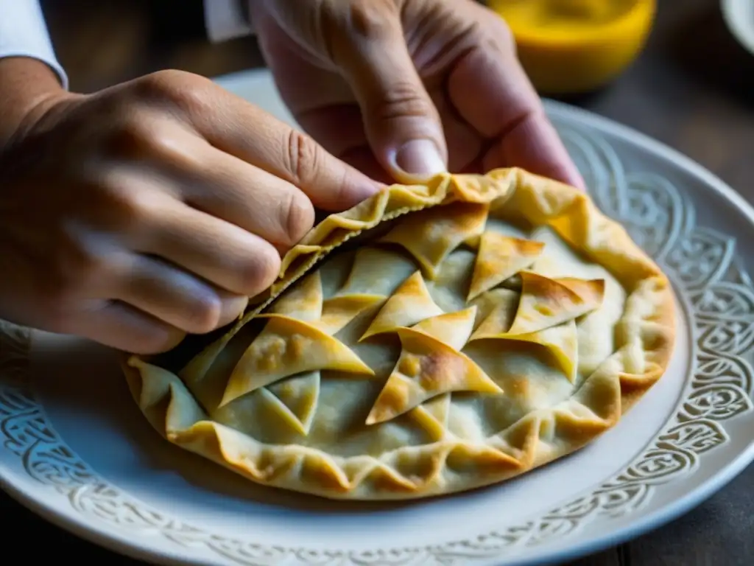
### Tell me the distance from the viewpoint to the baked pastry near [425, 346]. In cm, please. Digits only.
39.9

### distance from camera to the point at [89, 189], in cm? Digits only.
38.1

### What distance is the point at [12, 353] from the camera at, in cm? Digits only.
43.0

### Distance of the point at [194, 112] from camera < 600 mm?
Yes

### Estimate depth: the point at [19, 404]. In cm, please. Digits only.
41.1

